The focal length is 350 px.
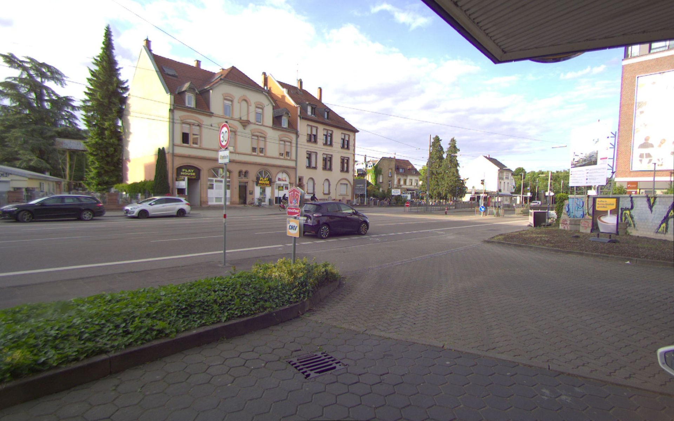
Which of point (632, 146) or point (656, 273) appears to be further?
point (632, 146)

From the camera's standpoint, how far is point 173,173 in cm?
3296

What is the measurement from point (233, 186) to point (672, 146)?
4151 cm

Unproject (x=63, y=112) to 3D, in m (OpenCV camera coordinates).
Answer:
(-54.98, -19.29, 68.76)

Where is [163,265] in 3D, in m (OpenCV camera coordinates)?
(-4.02, 1.15, 7.90)

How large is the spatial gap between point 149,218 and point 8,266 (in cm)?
1401

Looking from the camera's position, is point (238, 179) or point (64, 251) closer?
point (64, 251)

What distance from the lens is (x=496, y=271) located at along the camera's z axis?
792 cm

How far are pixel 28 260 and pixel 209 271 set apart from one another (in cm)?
469

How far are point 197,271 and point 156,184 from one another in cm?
2780

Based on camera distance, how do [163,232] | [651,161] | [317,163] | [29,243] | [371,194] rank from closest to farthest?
[29,243]
[163,232]
[651,161]
[317,163]
[371,194]

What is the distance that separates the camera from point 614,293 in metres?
5.83

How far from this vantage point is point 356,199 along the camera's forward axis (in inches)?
2377

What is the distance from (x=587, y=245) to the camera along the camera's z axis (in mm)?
10434

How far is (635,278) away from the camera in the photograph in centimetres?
686

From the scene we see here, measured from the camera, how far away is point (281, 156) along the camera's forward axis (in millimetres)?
42896

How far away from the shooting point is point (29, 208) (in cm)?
1941

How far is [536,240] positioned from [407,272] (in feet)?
22.3

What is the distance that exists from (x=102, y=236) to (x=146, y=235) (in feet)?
4.60

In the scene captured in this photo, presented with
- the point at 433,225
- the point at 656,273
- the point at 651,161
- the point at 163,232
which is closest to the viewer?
the point at 656,273

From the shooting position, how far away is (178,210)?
84.9 ft

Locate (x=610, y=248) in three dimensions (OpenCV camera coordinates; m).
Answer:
(7.69, 0.96, 9.81)

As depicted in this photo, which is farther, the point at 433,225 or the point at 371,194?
the point at 371,194
